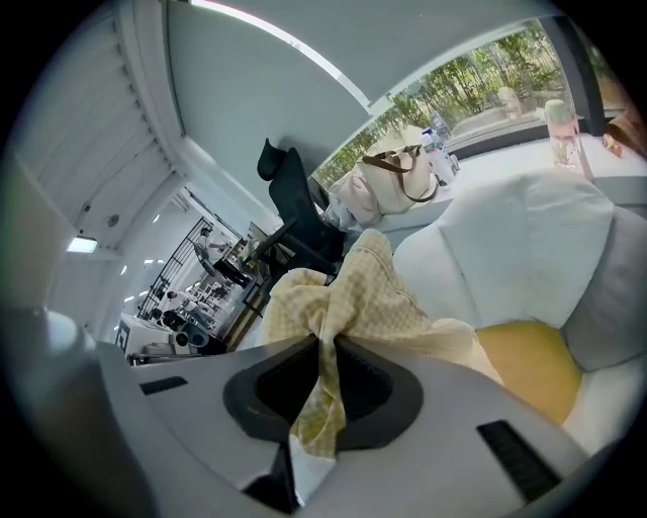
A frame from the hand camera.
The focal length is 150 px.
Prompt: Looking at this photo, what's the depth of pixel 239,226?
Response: 275.5cm

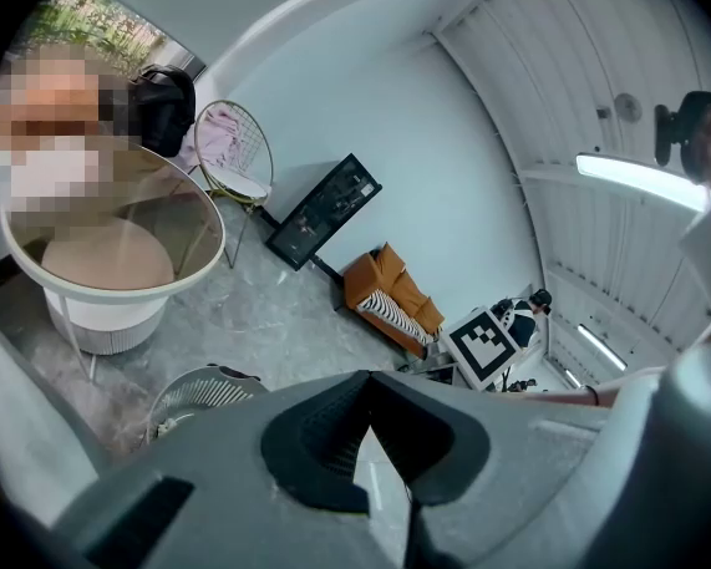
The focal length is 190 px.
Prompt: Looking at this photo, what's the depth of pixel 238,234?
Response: 133.5cm

